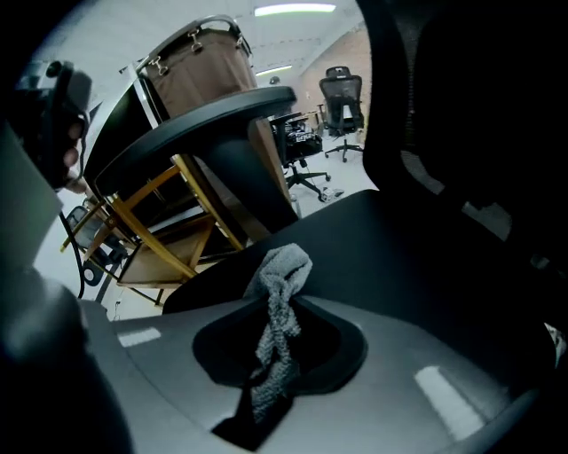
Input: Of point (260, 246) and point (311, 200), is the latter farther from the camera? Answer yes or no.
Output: Yes
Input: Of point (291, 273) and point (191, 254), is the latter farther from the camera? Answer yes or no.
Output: Yes
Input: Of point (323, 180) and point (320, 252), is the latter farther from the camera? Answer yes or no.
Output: No
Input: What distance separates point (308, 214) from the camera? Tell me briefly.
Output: From the lens, point (308, 214) is about 104.7 centimeters away.
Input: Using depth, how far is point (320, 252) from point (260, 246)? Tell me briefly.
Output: distance from point (320, 252) to point (260, 246) is roughly 8.1 centimeters
